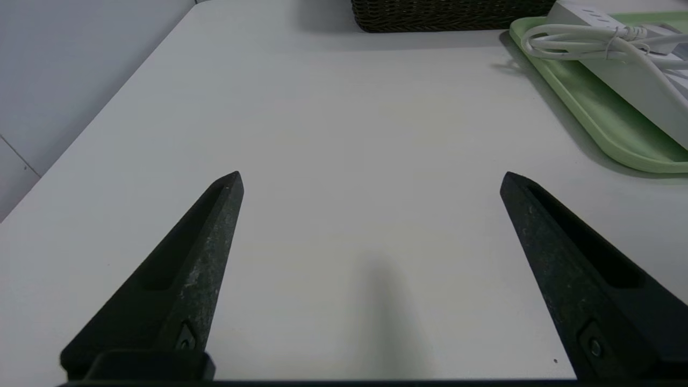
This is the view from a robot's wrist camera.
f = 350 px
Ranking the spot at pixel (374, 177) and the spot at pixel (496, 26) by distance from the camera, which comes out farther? The spot at pixel (496, 26).
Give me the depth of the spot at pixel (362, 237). ~22 cm.
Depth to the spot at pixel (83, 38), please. ~32 cm.
